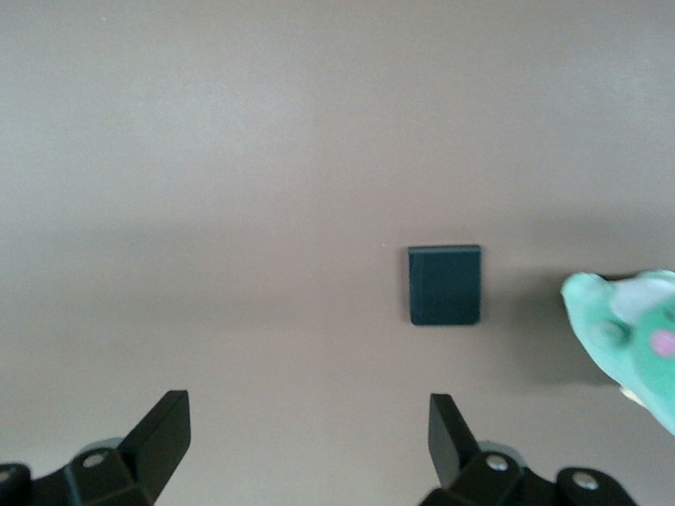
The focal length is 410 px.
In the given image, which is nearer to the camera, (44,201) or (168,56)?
(168,56)

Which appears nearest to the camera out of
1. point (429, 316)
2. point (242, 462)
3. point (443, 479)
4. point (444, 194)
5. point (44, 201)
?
point (443, 479)

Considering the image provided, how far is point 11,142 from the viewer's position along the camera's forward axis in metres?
0.462

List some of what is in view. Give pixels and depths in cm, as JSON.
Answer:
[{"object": "plush", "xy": [633, 337], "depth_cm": 30.0}, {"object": "phone", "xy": [444, 285], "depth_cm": 42.0}]

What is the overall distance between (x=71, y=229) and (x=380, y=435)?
0.440 meters

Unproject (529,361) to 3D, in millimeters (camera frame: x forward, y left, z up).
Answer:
(434, -203, -114)

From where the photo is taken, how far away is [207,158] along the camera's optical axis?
432mm

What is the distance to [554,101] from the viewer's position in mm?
370

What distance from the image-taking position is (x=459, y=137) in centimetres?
39.0

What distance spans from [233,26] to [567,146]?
0.339 metres

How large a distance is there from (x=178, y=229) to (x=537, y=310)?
396 mm

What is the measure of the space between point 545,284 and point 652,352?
0.458ft

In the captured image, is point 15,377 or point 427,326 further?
point 15,377

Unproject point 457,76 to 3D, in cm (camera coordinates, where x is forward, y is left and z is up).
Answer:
(37.7, -10.9, 16.6)

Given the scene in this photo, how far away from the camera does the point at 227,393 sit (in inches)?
19.71

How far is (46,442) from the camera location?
0.565 m

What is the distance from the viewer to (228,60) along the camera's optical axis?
0.404 m

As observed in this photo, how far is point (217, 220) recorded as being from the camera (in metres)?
0.447
